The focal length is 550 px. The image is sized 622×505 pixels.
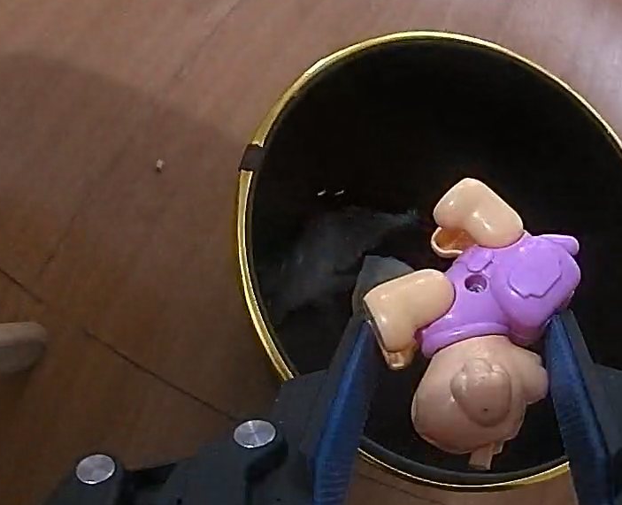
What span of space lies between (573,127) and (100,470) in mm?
326

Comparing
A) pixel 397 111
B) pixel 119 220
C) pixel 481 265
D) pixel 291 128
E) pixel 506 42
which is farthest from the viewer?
pixel 506 42

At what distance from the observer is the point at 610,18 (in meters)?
0.717

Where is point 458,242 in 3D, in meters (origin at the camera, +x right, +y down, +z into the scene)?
(0.036, -0.002, 0.129)

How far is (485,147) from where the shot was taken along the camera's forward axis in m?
0.370

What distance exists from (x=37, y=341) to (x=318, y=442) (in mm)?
418

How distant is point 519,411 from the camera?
0.108 metres

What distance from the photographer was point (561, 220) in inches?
14.12

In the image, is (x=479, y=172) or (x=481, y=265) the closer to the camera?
(x=481, y=265)

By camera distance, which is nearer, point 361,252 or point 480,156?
point 480,156

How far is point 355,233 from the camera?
1.496ft

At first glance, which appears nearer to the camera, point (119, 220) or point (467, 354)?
point (467, 354)

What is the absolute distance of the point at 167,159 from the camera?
0.511m

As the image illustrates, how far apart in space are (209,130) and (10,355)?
28.6cm

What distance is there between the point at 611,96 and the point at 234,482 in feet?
2.540

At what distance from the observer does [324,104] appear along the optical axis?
29.8 centimetres

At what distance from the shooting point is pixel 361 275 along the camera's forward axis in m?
0.441

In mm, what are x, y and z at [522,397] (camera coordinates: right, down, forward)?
(44, 32, 108)

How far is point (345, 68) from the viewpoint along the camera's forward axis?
0.278 metres

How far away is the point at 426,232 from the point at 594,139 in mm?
180

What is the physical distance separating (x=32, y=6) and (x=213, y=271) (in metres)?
0.374

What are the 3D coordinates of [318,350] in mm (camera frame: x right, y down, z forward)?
(4, 78, 430)

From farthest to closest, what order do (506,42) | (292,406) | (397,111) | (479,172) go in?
(506,42), (479,172), (397,111), (292,406)
